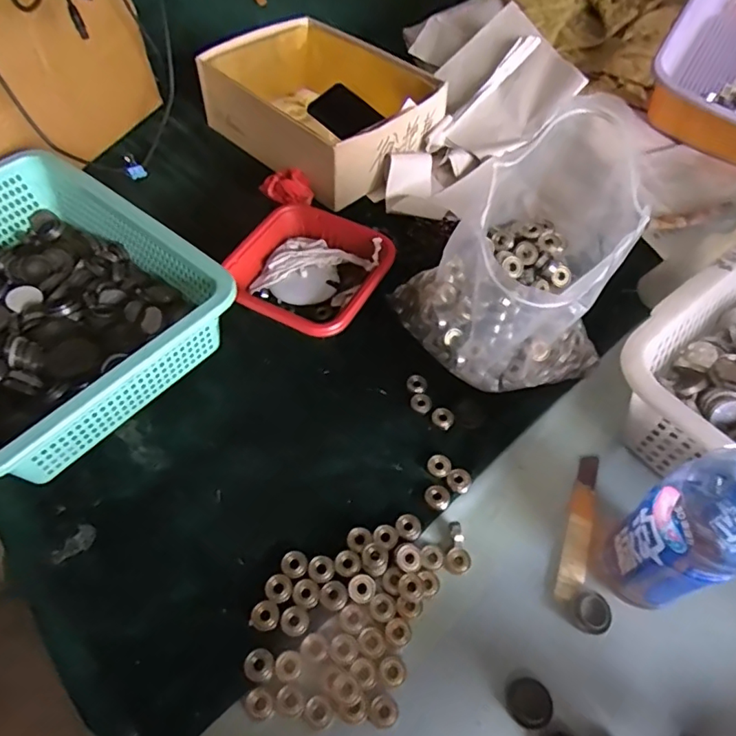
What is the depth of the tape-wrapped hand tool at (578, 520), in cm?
47.4
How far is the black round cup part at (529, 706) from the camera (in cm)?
39.3
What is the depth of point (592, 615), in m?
0.42
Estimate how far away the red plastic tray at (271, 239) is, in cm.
59.6
